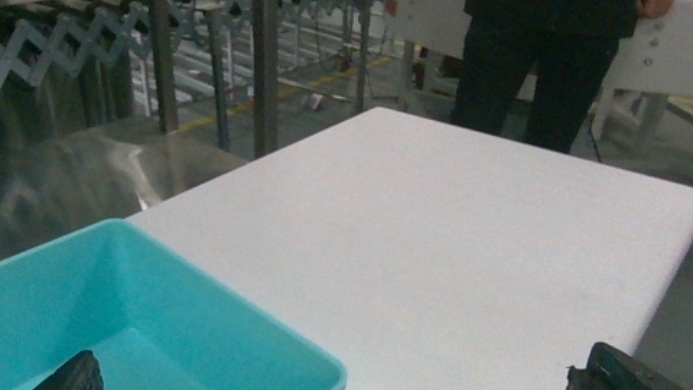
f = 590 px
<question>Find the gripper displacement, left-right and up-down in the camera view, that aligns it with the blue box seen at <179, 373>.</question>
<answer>9.5 cm left, 25.1 cm down</answer>
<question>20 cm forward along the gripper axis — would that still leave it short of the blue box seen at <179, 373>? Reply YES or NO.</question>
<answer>YES</answer>
